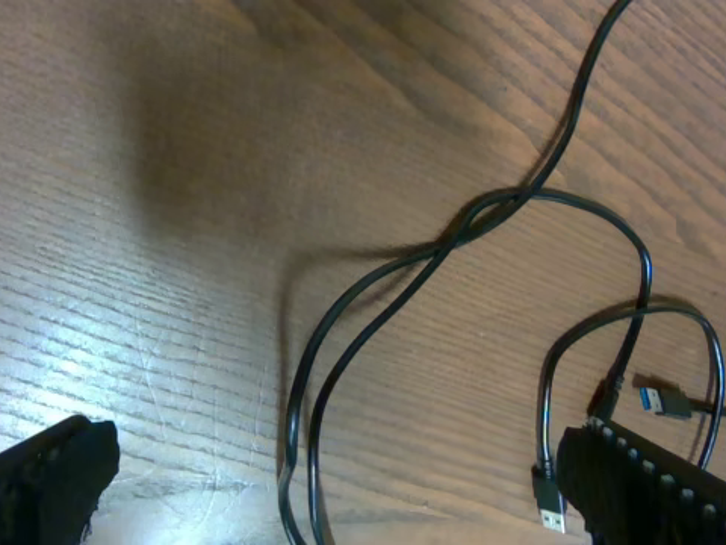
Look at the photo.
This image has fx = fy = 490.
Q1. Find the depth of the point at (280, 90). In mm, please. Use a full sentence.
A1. In this image, the depth of the point at (280, 90) is roughly 196 mm.

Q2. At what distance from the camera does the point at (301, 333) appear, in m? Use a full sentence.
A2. In camera coordinates, the point at (301, 333) has a depth of 0.216 m.

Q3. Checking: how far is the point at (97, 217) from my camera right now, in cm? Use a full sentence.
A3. The point at (97, 217) is at a depth of 18.0 cm.

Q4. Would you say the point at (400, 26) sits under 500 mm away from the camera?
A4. Yes

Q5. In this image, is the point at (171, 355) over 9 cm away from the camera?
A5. Yes

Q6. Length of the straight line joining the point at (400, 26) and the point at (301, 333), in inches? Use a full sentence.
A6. A straight line from the point at (400, 26) to the point at (301, 333) would be 5.4 in long.

